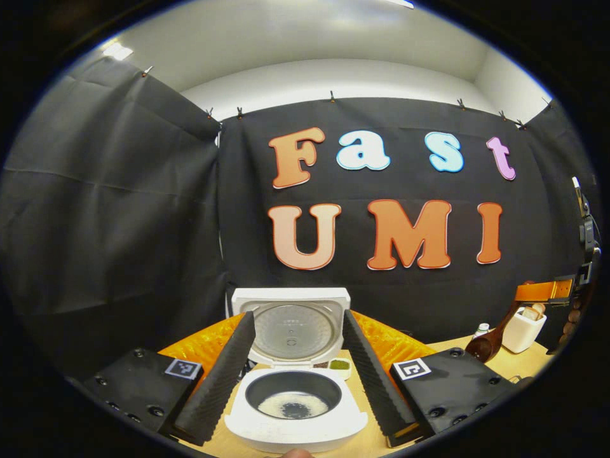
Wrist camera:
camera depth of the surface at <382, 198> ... 32.8 in.
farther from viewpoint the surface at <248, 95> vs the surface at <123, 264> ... The surface at <248, 95>.
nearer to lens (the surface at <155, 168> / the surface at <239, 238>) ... The surface at <155, 168>.
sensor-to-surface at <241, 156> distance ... 41.6 in.
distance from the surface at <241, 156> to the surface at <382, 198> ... 31.3 in.
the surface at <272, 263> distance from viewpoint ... 40.2 in.
